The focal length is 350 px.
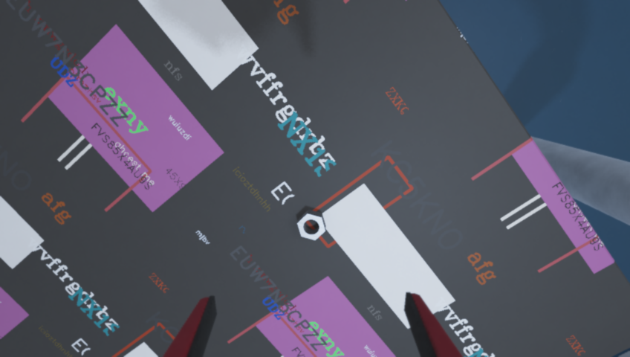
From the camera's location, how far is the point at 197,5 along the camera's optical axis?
32.8 centimetres

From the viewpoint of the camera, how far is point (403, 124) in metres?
0.340

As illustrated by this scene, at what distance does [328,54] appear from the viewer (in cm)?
33.0

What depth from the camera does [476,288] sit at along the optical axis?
376mm

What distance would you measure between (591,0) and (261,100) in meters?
1.128

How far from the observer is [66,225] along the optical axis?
398 millimetres

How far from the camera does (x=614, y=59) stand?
1.018 metres

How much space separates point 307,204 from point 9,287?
381 millimetres

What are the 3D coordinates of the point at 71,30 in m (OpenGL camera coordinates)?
(-0.237, 0.144, -0.344)

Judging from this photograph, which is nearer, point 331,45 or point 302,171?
point 331,45

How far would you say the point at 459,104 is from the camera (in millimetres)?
331

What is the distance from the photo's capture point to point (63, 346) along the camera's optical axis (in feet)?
1.449

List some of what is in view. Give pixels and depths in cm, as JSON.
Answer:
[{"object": "nut", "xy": [308, 231], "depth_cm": 36.8}]

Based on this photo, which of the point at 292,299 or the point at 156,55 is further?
the point at 292,299

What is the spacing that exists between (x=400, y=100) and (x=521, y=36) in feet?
3.041

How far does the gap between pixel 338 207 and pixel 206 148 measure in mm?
149

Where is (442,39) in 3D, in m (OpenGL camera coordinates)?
(0.115, 0.125, -0.318)

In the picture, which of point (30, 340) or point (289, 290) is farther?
point (30, 340)
